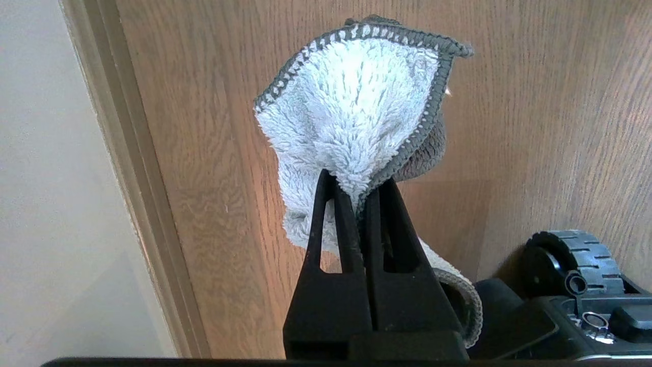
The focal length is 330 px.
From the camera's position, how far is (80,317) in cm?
36.0

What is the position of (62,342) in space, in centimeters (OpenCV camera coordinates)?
(-26.3, 15.6, 33.7)

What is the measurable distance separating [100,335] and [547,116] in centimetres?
63.8

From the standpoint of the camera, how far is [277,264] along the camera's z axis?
0.565m

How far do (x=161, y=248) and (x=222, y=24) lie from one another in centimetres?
32.1

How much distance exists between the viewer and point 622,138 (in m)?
0.473

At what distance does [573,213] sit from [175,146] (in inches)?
24.21

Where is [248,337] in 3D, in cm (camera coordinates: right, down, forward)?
(-14.2, 28.3, 63.3)

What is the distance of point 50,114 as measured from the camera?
0.323m

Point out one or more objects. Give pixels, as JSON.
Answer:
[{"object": "small pale grey cloth", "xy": [355, 112]}]

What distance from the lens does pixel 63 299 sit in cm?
33.8

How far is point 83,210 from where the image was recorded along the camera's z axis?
36.4 centimetres

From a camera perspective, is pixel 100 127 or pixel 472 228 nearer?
pixel 100 127

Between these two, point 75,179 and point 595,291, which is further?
point 595,291

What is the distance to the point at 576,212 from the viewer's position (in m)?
0.523

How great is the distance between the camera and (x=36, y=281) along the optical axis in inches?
12.12

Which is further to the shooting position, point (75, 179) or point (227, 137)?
point (227, 137)

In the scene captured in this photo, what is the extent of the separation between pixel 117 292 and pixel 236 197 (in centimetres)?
19.4
